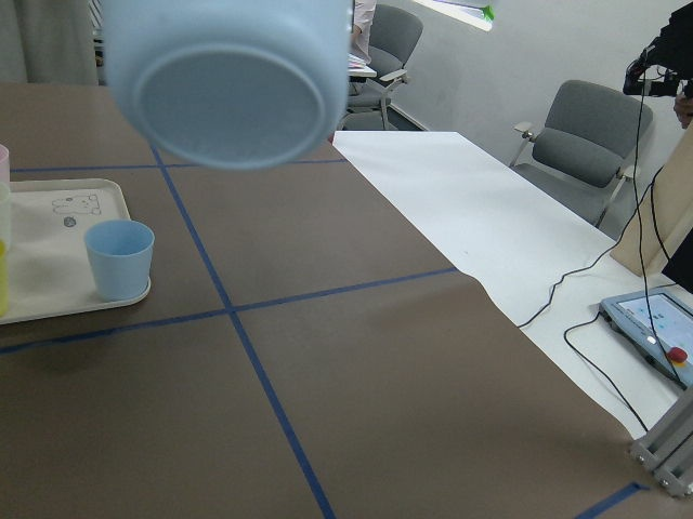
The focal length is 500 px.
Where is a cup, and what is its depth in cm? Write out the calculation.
Position in the image: (119, 243)
Endpoints: (119, 220), (119, 300)
Size in the image = 300 − 220 = 80 px
Actual size ≈ 9.9 cm
Depth = focal length × actual size ÷ size in the image = 500 × 9.9 ÷ 80 = 61.9 cm
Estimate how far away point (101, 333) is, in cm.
57.9
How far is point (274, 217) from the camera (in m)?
0.864
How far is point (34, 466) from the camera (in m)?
0.442
